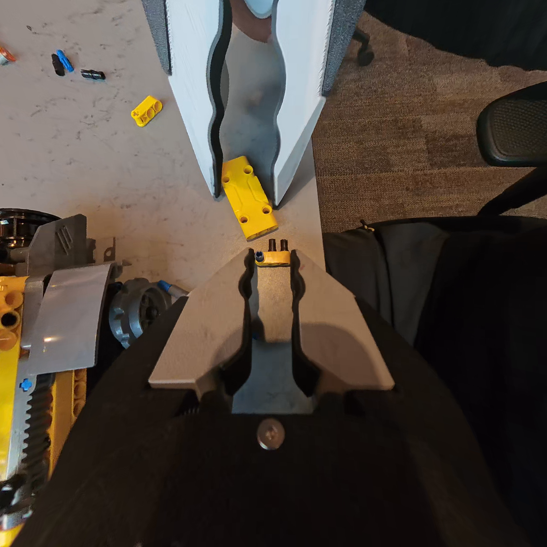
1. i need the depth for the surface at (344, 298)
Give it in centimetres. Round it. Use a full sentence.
The distance from the camera to the surface at (344, 298) is 9 cm.
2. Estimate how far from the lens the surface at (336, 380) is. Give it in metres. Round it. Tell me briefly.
The surface at (336, 380) sits 0.06 m from the camera.
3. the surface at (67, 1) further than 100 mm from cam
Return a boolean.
true
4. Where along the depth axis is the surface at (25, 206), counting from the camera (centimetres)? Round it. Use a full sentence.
From the viewpoint of this photo, the surface at (25, 206) is 16 cm away.
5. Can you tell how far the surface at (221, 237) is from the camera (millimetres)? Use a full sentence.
From the lens, the surface at (221, 237) is about 158 mm away.
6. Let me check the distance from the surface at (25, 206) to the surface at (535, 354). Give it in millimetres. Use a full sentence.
A straight line from the surface at (25, 206) to the surface at (535, 354) would be 359 mm long.
